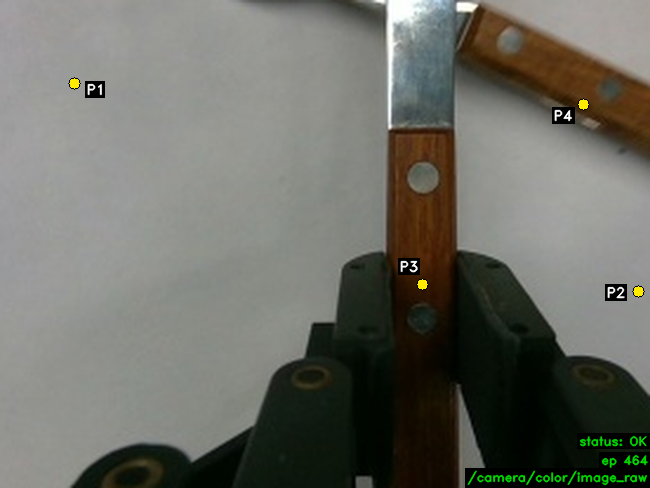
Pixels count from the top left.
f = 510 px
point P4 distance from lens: 0.12 meters
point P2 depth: 0.13 meters
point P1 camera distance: 0.14 meters
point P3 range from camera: 0.09 meters
